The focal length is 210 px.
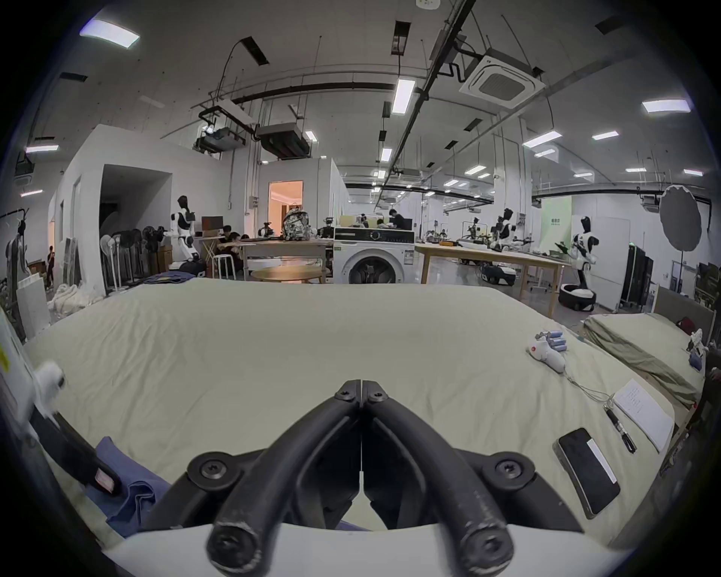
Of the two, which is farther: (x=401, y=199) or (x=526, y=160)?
(x=401, y=199)

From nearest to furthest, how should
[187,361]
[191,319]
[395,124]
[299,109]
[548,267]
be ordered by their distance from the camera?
[187,361]
[191,319]
[548,267]
[299,109]
[395,124]

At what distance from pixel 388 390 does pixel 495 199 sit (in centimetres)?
732.5

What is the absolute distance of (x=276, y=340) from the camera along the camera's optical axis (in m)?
0.48

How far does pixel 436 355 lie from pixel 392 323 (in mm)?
193

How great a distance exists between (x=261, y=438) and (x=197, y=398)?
15.0 centimetres

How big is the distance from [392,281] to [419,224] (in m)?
7.05

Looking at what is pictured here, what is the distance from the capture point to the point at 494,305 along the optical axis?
780 millimetres

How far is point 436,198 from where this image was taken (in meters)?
7.56

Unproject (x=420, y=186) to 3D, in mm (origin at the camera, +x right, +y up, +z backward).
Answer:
(2410, 4124, -7819)

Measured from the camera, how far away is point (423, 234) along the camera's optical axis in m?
7.92

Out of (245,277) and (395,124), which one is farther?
(395,124)

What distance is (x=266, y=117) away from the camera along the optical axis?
4660mm

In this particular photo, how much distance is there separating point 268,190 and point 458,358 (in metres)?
7.01

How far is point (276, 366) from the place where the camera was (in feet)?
1.27

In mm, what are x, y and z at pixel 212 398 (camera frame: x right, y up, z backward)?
(-250, -186, -273)

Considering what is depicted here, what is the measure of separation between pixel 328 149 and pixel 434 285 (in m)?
9.16

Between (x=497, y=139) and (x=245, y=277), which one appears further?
(x=497, y=139)

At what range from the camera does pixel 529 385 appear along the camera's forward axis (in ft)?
1.02

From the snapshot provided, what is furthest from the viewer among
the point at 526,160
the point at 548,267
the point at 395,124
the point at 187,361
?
the point at 395,124

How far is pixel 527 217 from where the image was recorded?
4968 mm

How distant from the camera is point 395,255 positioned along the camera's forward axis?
1.49m

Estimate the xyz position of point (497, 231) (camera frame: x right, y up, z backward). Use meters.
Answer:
(2.923, 1.211, -3.859)
